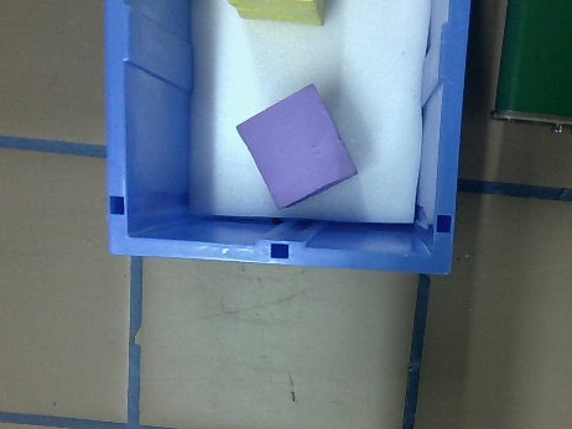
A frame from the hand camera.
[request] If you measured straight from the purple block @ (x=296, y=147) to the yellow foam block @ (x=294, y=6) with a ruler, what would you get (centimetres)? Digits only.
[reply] 9.0
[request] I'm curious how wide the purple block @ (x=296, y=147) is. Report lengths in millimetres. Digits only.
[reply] 57
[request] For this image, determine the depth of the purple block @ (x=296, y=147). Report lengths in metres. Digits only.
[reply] 0.371
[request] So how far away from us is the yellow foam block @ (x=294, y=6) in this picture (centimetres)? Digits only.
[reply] 36.7
